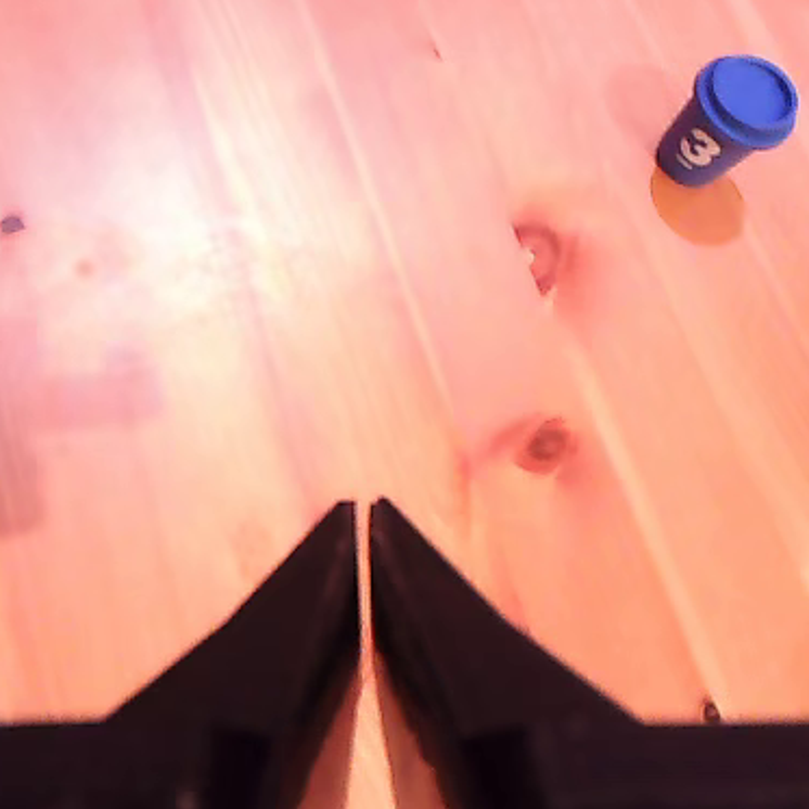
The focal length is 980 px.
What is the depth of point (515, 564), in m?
0.29
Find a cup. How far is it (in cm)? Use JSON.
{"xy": [740, 111], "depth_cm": 32.5}
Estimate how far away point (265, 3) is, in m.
0.35
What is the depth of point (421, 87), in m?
0.35
